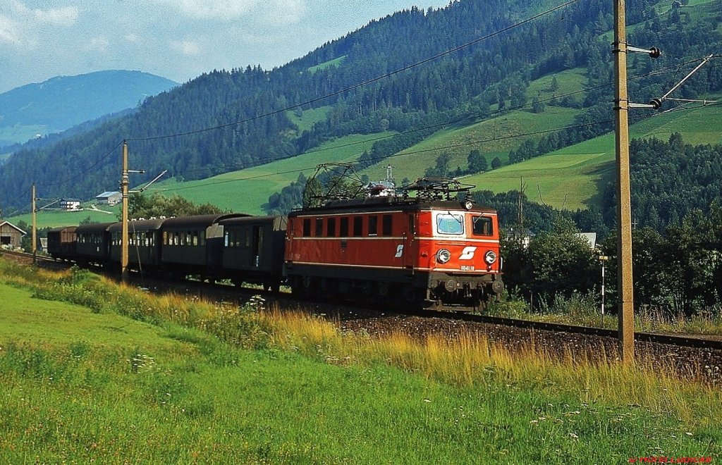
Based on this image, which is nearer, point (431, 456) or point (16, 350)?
point (431, 456)

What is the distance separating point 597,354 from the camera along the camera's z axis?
1603cm

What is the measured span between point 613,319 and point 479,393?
13.2m

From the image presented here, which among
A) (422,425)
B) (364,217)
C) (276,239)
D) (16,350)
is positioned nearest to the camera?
(422,425)

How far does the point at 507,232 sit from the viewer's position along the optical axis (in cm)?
4150

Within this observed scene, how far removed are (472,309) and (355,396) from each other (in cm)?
1546

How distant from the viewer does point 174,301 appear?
28719mm

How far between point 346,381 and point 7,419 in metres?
5.57

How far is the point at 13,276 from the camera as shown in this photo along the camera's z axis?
142ft

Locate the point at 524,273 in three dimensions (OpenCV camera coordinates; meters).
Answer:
(7.62, 1.88, 38.16)

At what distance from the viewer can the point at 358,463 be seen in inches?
325

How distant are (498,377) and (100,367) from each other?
652 centimetres

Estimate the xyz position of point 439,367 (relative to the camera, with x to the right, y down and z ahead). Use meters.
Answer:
(1.40, 2.40, 14.59)

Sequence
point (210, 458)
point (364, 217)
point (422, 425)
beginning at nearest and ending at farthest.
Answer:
point (210, 458), point (422, 425), point (364, 217)

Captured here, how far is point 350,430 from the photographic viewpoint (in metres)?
9.76

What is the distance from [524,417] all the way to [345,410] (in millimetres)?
2354

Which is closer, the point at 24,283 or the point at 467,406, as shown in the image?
the point at 467,406

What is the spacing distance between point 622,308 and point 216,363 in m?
7.49

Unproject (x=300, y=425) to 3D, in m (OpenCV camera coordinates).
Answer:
(-0.73, 2.32, 9.88)

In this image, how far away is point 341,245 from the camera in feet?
94.1

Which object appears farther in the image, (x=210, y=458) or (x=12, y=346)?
(x=12, y=346)

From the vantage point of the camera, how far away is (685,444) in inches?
365

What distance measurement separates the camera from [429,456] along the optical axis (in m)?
8.80
